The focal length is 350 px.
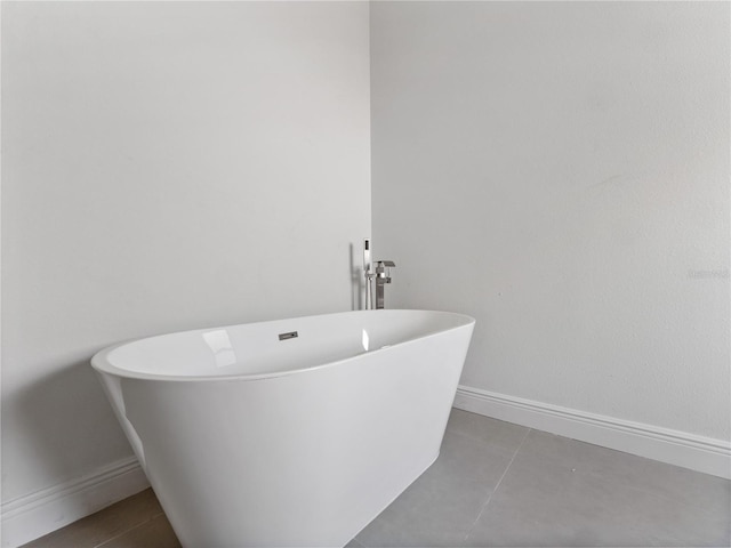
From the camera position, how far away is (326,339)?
1552mm

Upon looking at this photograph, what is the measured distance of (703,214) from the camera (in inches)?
47.7

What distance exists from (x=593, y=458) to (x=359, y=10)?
2537 mm

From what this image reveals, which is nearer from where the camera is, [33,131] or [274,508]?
[274,508]

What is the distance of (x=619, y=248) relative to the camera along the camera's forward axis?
135cm

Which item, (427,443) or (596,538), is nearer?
(596,538)

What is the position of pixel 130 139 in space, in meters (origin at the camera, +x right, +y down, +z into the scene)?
(-0.77, -0.44, 1.15)

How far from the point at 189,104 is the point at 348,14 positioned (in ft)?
4.08

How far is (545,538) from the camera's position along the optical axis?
0.93 metres

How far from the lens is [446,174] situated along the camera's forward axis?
5.98 feet

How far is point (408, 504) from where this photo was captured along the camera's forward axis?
107cm

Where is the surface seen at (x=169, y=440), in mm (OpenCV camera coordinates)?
(-385, 327, 689)

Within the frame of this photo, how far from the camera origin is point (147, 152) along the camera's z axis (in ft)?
3.91

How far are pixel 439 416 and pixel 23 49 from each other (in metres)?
1.65

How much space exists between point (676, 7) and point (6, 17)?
2.09 meters

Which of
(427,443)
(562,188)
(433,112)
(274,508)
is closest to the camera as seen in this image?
(274,508)

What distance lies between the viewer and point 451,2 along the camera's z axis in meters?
1.77

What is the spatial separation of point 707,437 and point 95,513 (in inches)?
79.7

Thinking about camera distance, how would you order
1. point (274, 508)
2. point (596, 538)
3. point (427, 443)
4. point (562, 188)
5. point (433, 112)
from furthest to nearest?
1. point (433, 112)
2. point (562, 188)
3. point (427, 443)
4. point (596, 538)
5. point (274, 508)

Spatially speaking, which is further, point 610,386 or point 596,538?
point 610,386

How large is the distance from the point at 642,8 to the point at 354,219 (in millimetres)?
1472

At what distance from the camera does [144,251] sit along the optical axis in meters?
1.19

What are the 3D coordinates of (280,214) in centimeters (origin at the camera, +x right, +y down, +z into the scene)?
(-40, -28, 163)
